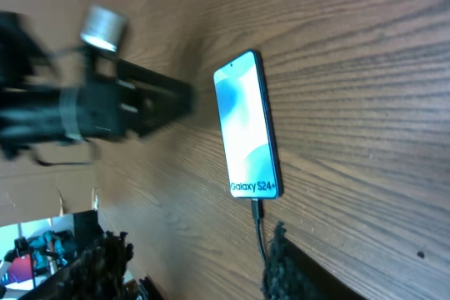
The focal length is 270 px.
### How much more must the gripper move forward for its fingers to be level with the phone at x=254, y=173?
18.5 centimeters along the approach axis.

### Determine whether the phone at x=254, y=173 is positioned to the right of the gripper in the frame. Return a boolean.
True

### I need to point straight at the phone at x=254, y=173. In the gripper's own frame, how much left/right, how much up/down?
Move 5.9 centimeters to the right and 7.5 centimeters down.

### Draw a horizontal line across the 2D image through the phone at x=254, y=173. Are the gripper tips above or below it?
The gripper tips appear below the phone at x=254, y=173 in the 2D image.

